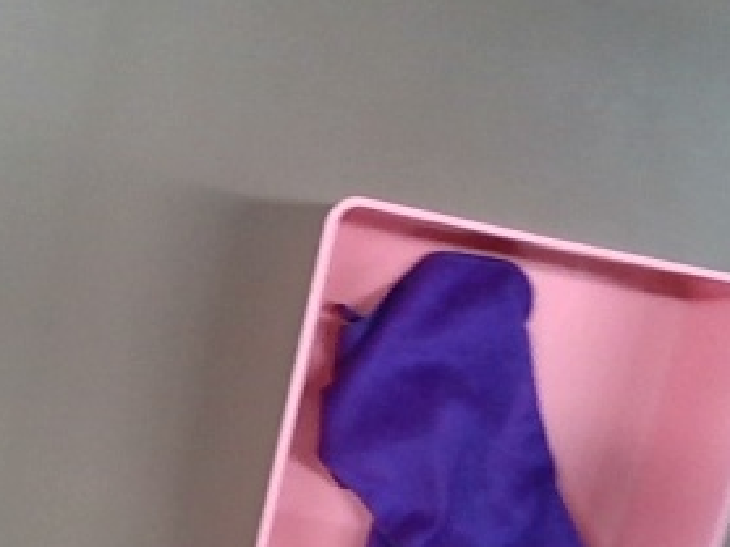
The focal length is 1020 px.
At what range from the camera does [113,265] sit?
58.1 centimetres

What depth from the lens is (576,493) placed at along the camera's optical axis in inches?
25.27

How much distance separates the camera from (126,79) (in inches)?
22.41

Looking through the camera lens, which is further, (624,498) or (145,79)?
(624,498)

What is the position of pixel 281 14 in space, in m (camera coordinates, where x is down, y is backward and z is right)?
(-0.143, -0.577, -0.048)

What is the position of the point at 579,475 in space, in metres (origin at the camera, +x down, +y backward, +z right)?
(0.126, -0.640, 0.132)

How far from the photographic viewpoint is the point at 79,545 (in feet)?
1.973

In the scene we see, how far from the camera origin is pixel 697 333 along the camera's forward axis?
61.6 cm

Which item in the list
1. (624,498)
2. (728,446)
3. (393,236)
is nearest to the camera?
(728,446)

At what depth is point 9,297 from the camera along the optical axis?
57.4 cm

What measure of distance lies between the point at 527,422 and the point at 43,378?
0.289 meters

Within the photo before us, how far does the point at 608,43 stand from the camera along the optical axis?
0.604m

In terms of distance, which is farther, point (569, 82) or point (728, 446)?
point (569, 82)

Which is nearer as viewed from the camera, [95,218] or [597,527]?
[95,218]

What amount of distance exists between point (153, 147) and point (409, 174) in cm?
14.8

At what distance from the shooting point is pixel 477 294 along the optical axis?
0.593 metres

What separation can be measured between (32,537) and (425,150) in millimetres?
333

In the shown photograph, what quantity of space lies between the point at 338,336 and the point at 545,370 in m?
0.128

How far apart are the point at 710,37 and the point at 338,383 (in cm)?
28.7

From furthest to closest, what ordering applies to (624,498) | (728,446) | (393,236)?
(624,498) > (393,236) > (728,446)

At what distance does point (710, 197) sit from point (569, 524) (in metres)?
0.211

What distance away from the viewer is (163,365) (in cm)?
59.4

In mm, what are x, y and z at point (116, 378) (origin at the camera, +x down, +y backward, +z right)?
(62, -591, -148)
